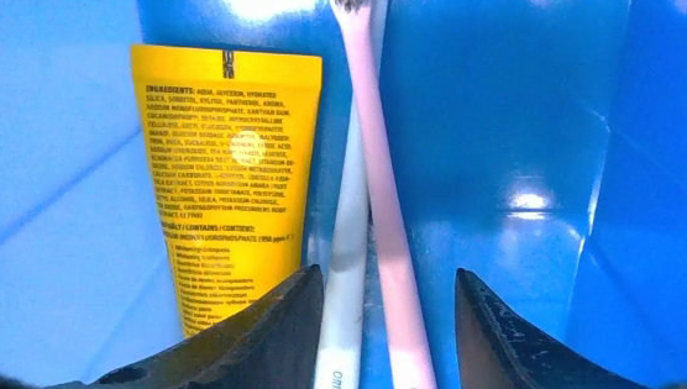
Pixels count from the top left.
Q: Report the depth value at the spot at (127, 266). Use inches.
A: The spot at (127, 266) sits about 5.3 in away.
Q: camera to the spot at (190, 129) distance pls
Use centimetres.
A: Roughly 13.9 cm.
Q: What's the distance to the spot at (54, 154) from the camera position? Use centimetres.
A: The camera is 11.1 cm from the spot at (54, 154).
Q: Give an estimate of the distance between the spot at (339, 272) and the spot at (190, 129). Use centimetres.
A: Straight line: 5.7 cm.
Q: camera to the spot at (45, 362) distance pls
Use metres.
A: Around 0.109 m.
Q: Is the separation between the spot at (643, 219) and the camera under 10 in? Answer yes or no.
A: yes
